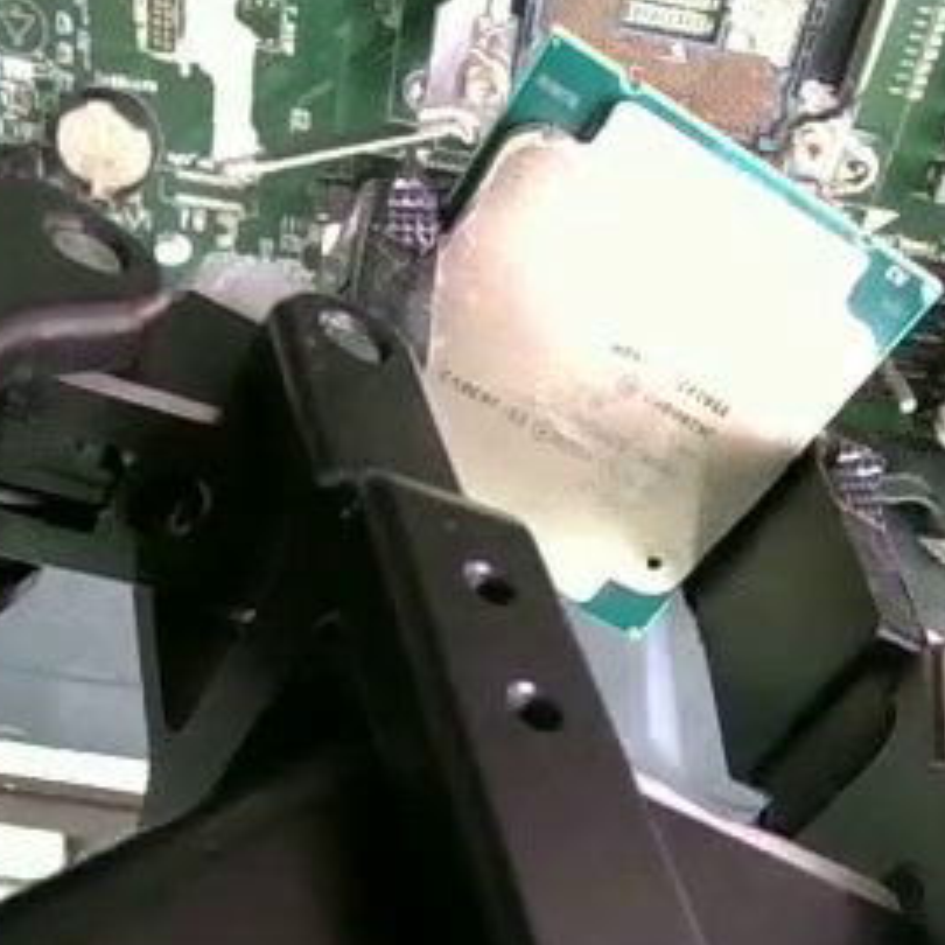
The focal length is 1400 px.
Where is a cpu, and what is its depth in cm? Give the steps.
Pixel: (645, 334)
Opposite edges: (452, 216), (787, 463)
Size in pixels = √((787 − 452)² + (463 − 216)²) = 416 px
Physical size ≈ 4.5 cm
Distance = focal length × physical size / size in pixels = 1400 × 4.5 / 416 = 15.1 cm
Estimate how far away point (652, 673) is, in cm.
27.3
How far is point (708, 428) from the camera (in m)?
0.149
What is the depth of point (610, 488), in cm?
15.4
